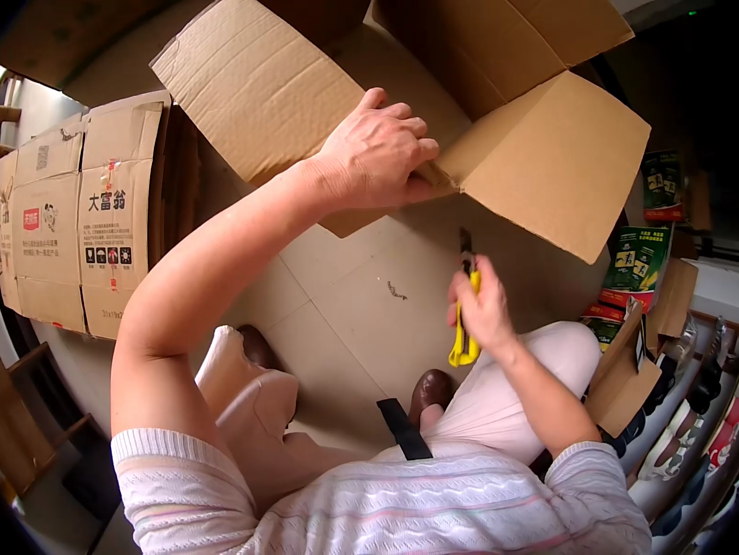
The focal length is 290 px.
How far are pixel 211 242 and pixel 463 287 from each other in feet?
0.861

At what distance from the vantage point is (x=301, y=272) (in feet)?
1.841

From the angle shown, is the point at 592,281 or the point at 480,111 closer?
the point at 480,111

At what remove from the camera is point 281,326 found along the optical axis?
57.0 centimetres

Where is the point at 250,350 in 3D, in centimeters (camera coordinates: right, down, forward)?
(-24.1, 14.8, 52.8)

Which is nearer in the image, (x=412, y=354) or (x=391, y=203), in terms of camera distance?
(x=391, y=203)

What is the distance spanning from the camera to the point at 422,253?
22.98 inches

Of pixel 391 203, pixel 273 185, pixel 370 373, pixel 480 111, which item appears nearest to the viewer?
pixel 273 185

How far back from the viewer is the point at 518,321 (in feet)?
2.190

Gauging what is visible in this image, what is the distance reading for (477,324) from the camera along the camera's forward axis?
29.9 centimetres

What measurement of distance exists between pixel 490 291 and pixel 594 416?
610 millimetres

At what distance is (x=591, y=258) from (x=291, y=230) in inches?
9.74

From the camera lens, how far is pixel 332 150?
0.215 m

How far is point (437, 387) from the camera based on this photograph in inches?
23.57

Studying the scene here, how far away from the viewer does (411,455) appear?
314 mm

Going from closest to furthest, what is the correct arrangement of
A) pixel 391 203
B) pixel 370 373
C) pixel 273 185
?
pixel 273 185, pixel 391 203, pixel 370 373

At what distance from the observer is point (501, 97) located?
0.411 meters

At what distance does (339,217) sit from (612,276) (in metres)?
0.844

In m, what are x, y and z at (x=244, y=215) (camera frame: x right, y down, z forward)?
(-0.092, -0.045, 0.192)

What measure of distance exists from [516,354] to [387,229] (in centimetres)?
36.4

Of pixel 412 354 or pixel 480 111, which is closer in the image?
pixel 480 111

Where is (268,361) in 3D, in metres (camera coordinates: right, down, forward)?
(-0.210, 0.177, 0.551)

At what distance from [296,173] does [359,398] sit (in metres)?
0.542
